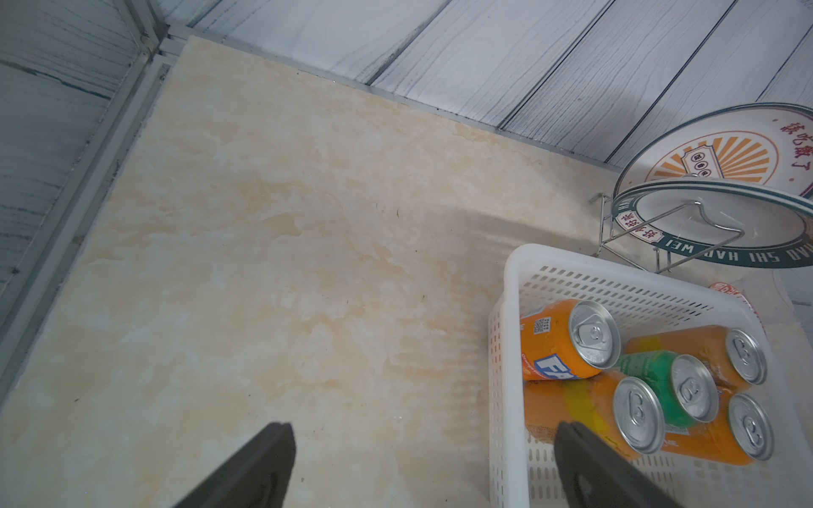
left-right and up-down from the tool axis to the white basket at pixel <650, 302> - right 276 millimetres and down 98 millimetres
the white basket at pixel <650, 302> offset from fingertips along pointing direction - 215 millimetres
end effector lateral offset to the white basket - right 276 millimetres
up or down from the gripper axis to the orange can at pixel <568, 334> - down
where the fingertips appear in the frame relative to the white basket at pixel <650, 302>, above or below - below
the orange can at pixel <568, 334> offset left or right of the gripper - right 124 millimetres
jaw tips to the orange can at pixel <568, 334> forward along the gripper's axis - 118 millimetres
